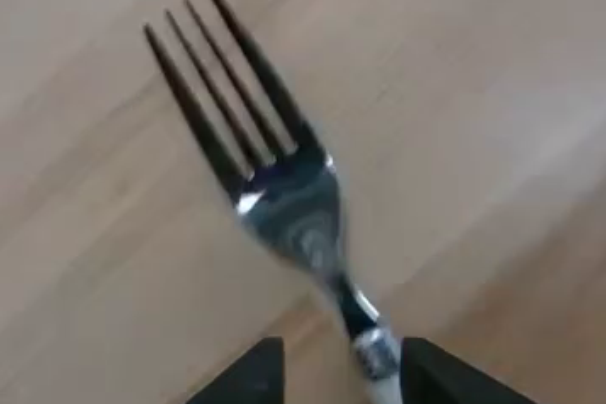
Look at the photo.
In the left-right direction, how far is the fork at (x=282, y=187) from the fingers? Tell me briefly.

Looks like 14 mm left.

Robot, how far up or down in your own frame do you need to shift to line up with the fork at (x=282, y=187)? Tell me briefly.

I'd say 30 mm up.

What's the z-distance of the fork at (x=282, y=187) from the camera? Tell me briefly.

That's 122 mm.

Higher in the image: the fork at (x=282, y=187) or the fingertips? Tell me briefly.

In the image, the fork at (x=282, y=187) appears higher than the fingertips.

